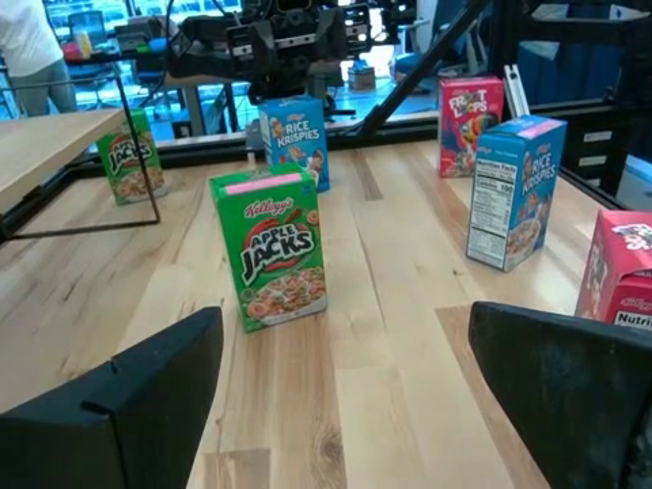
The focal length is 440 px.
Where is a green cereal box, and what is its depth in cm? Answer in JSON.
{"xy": [265, 198], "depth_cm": 31.2}
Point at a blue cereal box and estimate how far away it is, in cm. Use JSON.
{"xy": [519, 155], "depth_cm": 34.5}
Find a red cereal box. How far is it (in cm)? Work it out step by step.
Location: (470, 113)
Edge pixels: (471, 78), (471, 174)
Size in pixels = 174 - 78 = 96 px
Physical size ~ 12.3 cm
Distance = focal length * physical size / size in pixels = 440 * 12.3 / 96 = 56.4 cm
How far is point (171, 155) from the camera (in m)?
0.770
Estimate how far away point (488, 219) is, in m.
0.388
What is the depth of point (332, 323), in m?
0.364
